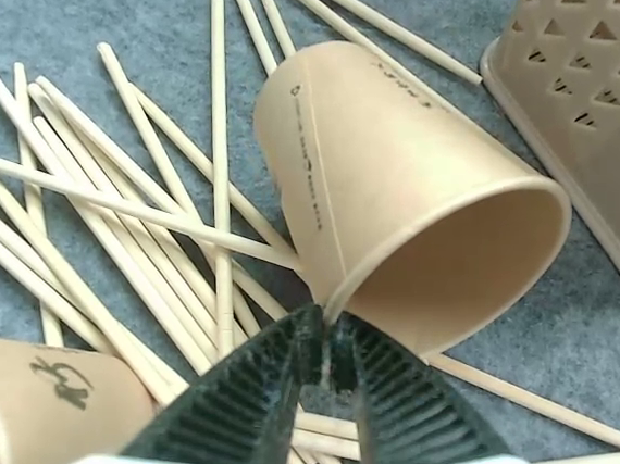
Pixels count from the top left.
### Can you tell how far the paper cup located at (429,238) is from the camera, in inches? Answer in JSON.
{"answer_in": 6.5}

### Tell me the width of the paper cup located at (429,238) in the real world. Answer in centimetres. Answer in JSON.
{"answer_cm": 5.7}

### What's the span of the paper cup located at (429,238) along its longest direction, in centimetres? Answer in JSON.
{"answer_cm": 10.0}

